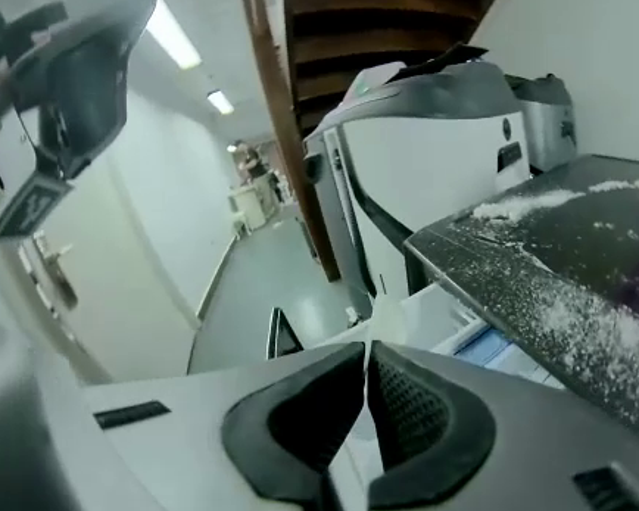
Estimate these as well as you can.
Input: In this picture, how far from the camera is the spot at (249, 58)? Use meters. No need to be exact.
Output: 2.41 m or so.
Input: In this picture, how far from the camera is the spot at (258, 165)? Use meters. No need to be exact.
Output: 4.33 m or so.
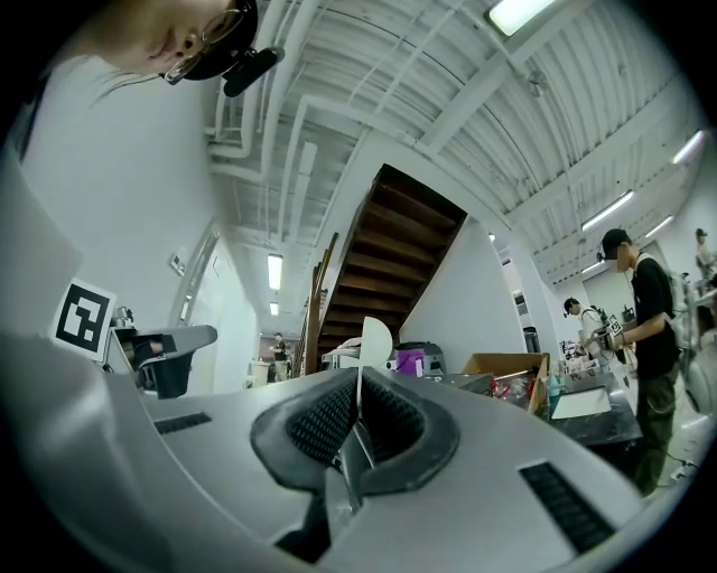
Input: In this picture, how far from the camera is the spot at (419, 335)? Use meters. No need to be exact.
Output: 2.30 m or so.
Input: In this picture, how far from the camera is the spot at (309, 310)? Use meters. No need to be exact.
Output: 2.33 m or so.
